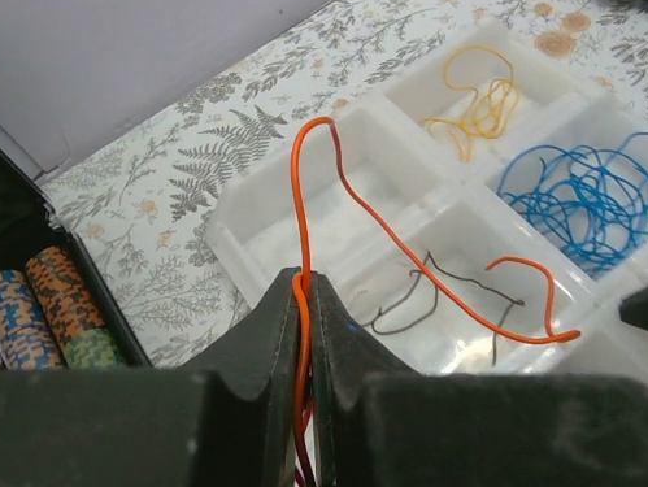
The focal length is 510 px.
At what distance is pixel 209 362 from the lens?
0.267 feet

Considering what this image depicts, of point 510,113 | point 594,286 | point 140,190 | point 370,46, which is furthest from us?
point 370,46

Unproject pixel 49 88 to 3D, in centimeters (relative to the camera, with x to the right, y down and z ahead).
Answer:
(-27.4, -15.4, 49.2)

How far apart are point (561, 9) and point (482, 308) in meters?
0.365

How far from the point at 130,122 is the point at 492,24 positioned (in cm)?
39.4

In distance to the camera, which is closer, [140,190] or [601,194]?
[601,194]

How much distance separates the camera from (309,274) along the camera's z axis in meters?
0.138

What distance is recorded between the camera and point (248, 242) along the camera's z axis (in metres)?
0.460

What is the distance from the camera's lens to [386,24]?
1.900ft

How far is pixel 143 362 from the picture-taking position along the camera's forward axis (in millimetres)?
404

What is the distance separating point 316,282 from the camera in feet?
0.428

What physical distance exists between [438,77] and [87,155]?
1.267 feet

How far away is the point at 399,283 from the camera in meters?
0.423

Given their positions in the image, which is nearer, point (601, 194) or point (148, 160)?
point (601, 194)

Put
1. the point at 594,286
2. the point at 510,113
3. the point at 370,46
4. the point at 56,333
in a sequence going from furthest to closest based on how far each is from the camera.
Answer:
1. the point at 370,46
2. the point at 510,113
3. the point at 56,333
4. the point at 594,286

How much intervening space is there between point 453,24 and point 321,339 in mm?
560

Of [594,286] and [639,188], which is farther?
[639,188]

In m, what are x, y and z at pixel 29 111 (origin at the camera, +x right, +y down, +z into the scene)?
(-0.295, -0.132, 0.493)

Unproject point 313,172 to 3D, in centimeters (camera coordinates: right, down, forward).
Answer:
(-1.0, -6.9, 49.1)

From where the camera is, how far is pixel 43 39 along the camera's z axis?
456mm

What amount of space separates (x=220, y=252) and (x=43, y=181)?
0.808 ft

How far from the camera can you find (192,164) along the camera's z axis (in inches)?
20.67

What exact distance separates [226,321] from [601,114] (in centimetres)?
36.1
